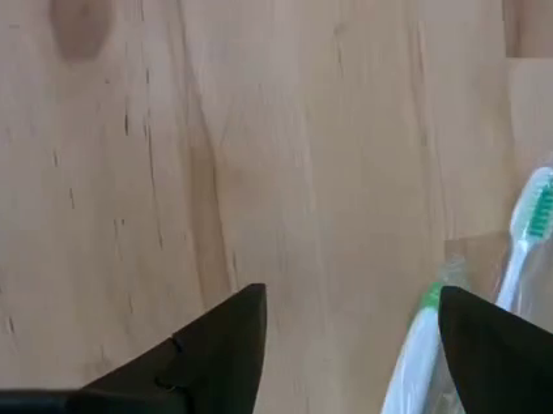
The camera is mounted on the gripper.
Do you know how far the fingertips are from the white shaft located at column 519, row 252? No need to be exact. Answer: 11 cm
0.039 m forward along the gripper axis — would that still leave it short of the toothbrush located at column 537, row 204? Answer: yes
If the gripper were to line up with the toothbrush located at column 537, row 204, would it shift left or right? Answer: right
